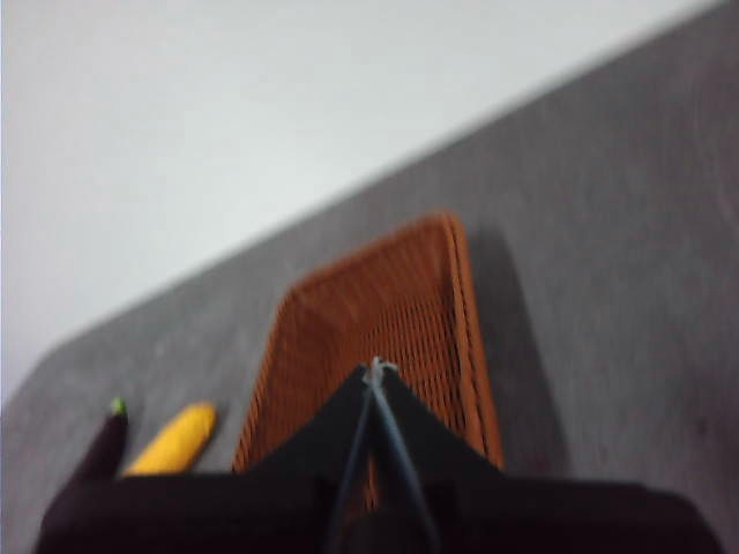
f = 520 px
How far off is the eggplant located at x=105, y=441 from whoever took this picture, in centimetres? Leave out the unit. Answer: 60.9
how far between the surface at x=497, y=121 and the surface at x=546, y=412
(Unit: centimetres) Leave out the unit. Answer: 43.9
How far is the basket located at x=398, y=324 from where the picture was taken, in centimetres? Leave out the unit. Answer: 46.3
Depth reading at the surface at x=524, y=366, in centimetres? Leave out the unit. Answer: 37.0
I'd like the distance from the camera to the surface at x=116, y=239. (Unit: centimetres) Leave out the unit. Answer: 85.3
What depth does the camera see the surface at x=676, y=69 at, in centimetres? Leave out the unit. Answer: 52.5
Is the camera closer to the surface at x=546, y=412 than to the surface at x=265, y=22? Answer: Yes
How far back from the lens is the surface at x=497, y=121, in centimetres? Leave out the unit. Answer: 66.6
